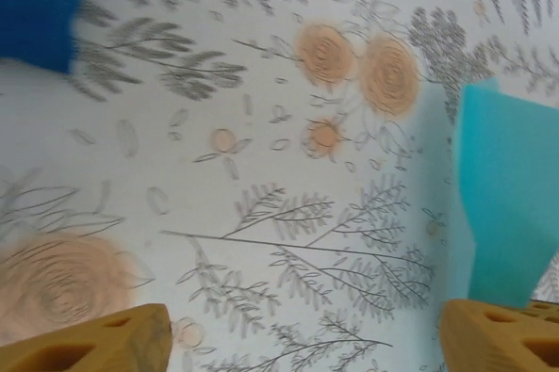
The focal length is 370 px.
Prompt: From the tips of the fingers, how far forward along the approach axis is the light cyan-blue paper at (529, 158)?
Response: Roughly 10.7cm.

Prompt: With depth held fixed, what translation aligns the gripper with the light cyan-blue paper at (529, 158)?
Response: Right: 11.6cm and up: 0.2cm.

